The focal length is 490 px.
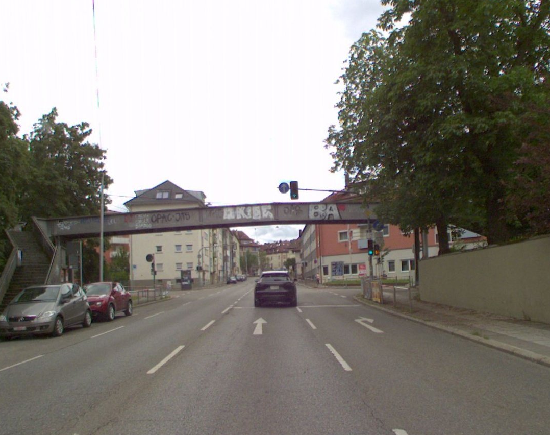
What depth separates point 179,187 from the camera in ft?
251

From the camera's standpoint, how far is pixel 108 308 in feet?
62.1

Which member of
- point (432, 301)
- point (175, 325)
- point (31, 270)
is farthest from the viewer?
point (31, 270)

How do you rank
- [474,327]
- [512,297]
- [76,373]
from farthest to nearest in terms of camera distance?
[512,297]
[474,327]
[76,373]

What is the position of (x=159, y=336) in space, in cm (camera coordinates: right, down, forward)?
(-301, 307, 1250)

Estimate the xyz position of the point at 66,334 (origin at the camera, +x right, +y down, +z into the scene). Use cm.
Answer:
(-638, 354, 1466)

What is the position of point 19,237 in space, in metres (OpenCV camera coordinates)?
(-16.15, 1.33, 30.83)

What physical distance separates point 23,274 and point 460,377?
24.3 m

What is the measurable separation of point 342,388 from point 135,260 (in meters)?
69.8

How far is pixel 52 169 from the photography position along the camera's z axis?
36.5 metres

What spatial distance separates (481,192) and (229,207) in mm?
19822

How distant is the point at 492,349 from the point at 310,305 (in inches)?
562

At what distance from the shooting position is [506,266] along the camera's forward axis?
45.0 ft

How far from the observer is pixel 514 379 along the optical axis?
22.4 ft

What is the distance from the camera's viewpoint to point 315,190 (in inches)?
1064

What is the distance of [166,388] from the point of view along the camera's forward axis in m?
6.40

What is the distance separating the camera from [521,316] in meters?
13.0

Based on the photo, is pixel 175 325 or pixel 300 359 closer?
pixel 300 359

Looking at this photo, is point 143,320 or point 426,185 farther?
point 143,320

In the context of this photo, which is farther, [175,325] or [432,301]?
[432,301]

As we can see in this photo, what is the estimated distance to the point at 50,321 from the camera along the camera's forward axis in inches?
549

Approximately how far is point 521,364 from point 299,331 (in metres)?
5.99

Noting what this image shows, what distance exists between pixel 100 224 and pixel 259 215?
1070 cm
